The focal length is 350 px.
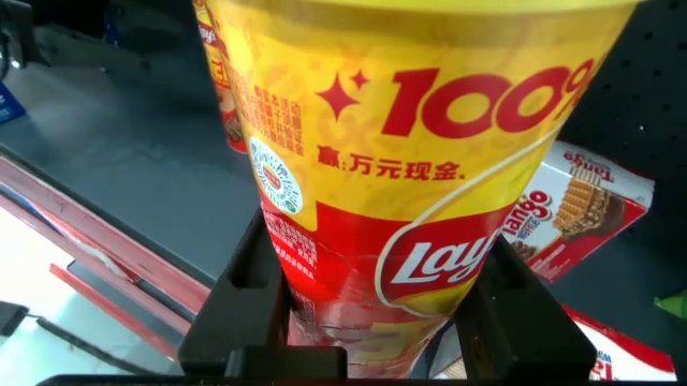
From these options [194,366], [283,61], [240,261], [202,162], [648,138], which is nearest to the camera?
[283,61]

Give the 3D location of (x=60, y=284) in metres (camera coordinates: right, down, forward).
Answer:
(-0.999, 0.334, 1.236)

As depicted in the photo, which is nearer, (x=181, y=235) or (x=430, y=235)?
(x=430, y=235)

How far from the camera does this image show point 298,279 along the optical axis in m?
0.08

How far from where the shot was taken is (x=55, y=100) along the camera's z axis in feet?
1.69

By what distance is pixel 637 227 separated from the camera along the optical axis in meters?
0.41

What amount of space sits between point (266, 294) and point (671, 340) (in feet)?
1.51

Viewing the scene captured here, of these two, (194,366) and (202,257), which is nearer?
(194,366)

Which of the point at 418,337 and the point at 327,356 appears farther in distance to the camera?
the point at 418,337

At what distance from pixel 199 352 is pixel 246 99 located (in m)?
0.05

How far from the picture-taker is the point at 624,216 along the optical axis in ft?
0.95

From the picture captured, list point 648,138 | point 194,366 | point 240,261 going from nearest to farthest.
point 194,366 → point 240,261 → point 648,138

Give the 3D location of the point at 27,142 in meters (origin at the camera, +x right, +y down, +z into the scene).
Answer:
(-0.417, -0.066, 0.462)

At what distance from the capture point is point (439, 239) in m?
0.06

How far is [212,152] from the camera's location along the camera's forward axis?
0.47 m

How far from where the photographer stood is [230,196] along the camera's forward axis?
16.76 inches

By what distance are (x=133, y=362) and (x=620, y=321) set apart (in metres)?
1.31

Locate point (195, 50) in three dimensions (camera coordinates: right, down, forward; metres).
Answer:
(-0.244, -0.237, 0.586)

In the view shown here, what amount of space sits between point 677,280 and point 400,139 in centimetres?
52.0

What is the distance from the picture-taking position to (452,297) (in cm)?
8.0

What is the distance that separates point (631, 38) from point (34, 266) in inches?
66.74

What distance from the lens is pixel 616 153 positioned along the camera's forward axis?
1.209ft
